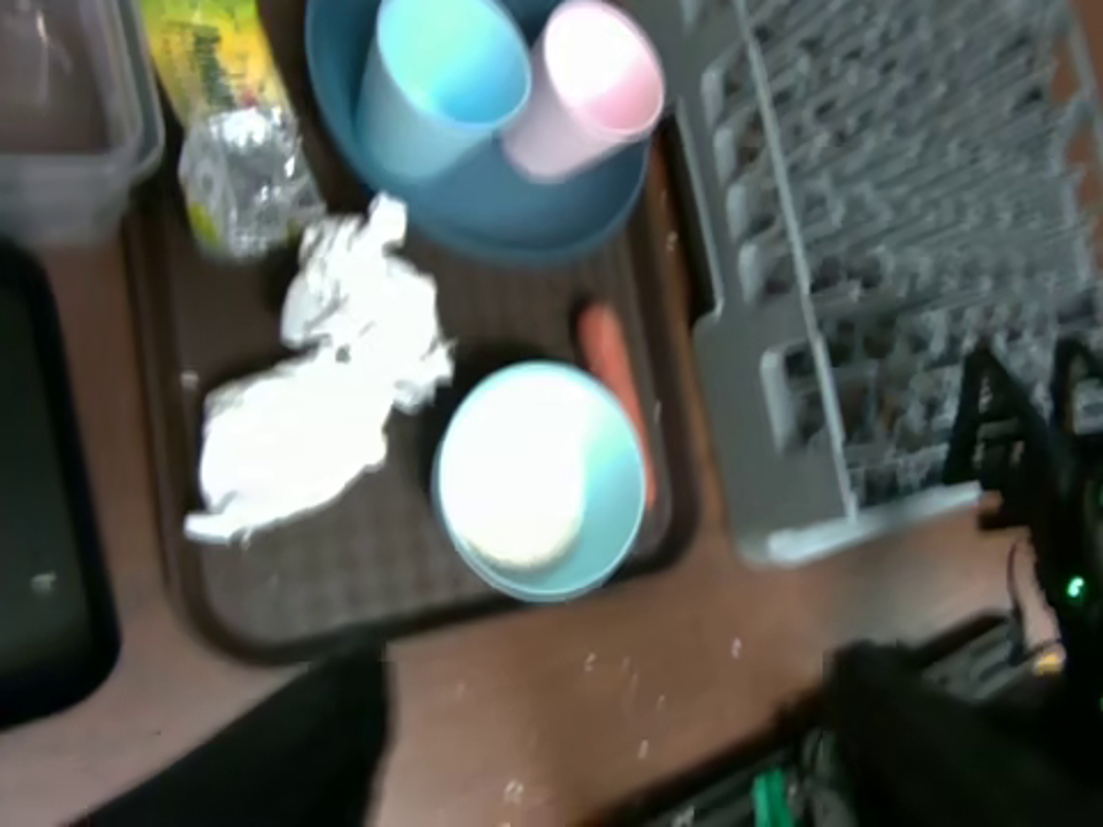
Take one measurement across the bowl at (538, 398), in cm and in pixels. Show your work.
Physical size ≈ 12.2 cm
Edge pixels: (538, 364), (538, 600)
Apparent size = 600 - 364 = 236 px
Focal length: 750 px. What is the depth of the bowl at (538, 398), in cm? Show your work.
Depth = focal length × physical size / apparent size = 750 × 12.2 / 236 = 38.8 cm
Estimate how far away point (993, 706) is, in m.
0.448
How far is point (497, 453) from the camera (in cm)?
41.0
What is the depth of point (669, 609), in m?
0.470
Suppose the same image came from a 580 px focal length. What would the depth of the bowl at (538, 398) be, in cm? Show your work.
Depth = focal length × physical size / apparent size = 580 × 12.2 / 236 = 30.0 cm
